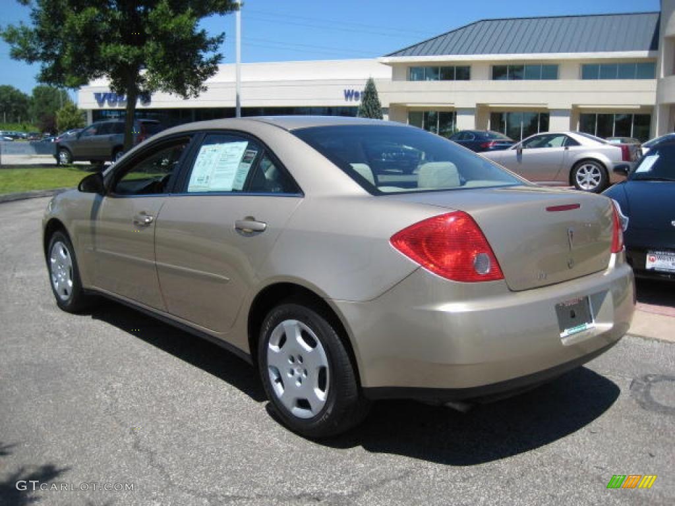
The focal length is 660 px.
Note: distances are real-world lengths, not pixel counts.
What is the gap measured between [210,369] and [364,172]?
1.80m

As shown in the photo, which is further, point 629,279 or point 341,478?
point 629,279

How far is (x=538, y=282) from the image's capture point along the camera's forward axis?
3.01 m

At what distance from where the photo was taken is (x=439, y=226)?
285cm

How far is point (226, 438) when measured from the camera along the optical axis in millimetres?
3375

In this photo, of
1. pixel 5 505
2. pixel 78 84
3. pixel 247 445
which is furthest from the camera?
pixel 78 84

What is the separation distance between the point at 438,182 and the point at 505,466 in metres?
1.53

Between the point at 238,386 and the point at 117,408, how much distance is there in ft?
2.42

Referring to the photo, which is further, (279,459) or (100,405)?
(100,405)

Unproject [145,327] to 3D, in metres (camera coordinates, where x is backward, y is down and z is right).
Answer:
(-5.34, 0.60, -1.56)

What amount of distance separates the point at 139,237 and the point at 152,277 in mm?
298

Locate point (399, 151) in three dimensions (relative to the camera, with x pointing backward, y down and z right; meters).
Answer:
(-3.90, -0.60, 0.37)

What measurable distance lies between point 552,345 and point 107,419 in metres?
2.37

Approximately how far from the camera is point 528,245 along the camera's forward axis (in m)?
2.99

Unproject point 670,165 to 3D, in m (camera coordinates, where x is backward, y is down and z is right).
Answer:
(-6.63, -0.89, 3.37)

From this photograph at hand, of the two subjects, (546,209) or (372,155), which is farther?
(372,155)

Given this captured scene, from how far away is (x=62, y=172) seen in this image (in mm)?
21969

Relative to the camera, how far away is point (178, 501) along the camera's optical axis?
2.79 metres

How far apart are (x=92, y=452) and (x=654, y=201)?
513cm

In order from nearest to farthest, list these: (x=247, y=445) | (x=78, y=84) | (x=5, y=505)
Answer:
(x=5, y=505) < (x=247, y=445) < (x=78, y=84)

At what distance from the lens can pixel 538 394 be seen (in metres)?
3.97

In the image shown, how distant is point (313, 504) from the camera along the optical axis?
2.77 metres

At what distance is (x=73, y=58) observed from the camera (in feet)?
67.1
